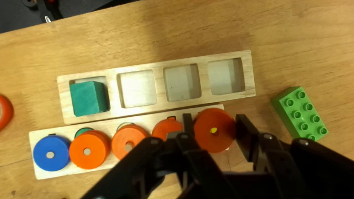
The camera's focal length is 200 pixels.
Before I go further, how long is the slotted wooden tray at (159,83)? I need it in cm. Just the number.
21.1

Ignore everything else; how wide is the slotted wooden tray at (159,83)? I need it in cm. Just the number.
5.3

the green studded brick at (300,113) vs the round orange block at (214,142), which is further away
green studded brick

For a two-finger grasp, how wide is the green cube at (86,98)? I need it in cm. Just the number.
3.5

